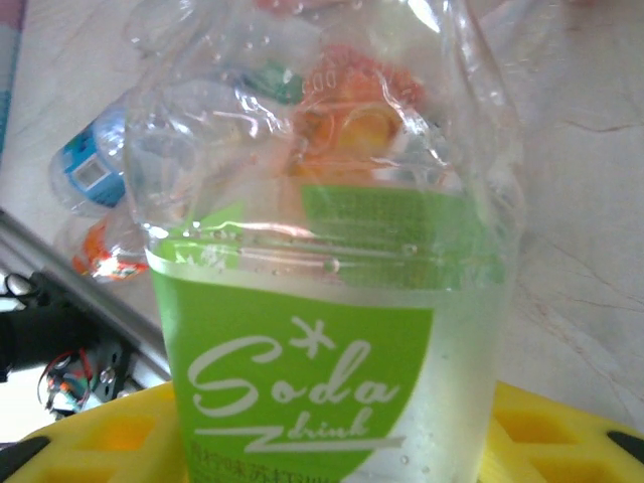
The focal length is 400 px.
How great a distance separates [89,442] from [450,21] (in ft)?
0.811

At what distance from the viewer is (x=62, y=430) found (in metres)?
0.065

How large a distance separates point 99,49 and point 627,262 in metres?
0.491

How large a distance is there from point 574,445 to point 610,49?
200 millimetres

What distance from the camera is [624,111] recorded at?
18.1cm

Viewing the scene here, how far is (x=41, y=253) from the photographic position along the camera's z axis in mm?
476

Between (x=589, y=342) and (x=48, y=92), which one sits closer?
(x=589, y=342)

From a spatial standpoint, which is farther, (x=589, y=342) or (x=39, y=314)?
(x=39, y=314)

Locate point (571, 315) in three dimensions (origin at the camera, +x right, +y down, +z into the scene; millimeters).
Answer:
(124, 35, 191)

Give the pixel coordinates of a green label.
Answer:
[331,308]

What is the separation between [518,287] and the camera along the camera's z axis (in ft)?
0.667

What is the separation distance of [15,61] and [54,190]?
381 millimetres

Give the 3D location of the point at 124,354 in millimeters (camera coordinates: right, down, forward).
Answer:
(-184, 106, 374)

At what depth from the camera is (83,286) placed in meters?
0.424

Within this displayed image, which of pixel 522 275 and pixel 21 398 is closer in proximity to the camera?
pixel 522 275

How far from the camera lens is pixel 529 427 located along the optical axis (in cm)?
6.7

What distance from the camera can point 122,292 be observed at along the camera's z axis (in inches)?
15.17

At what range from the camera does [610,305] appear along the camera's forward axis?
0.600 ft
